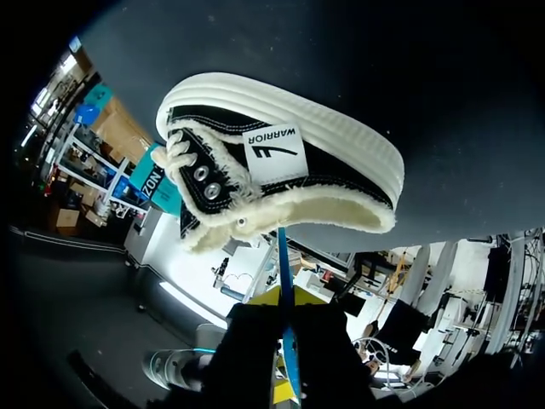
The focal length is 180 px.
the spot at pixel (386, 231) observed depth: 11.8 cm
the spot at pixel (239, 112) observed depth: 10.3 cm
the spot at pixel (201, 294) observed depth: 288.5 cm
the shoe at (281, 162) observed depth: 9.8 cm
